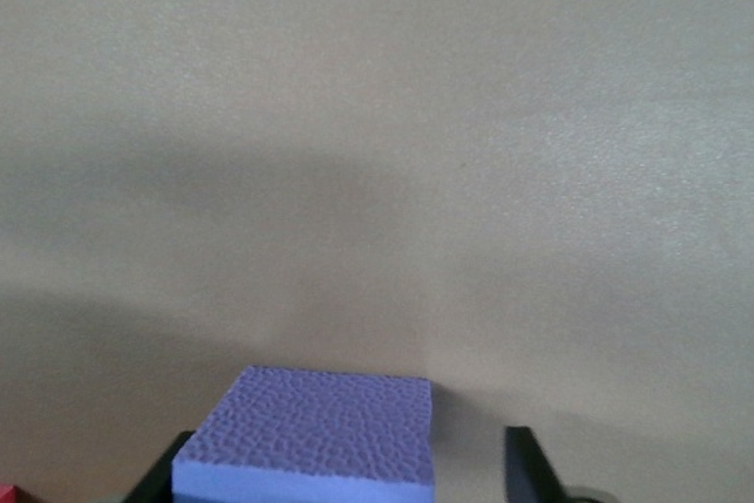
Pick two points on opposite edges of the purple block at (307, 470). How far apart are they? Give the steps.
Actual size ≈ 5.7 cm
Edge pixels: (173, 470), (431, 470)
Size in the image = 431 - 173 = 258 px
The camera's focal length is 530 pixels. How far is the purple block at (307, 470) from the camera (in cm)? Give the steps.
Depth = focal length * actual size / size in the image = 530 * 5.7 / 258 = 11.7 cm
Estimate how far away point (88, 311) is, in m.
0.172
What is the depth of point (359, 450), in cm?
12.6
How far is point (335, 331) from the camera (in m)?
0.171
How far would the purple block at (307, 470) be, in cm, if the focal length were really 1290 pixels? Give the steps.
Depth = focal length * actual size / size in the image = 1290 * 5.7 / 258 = 28.5 cm
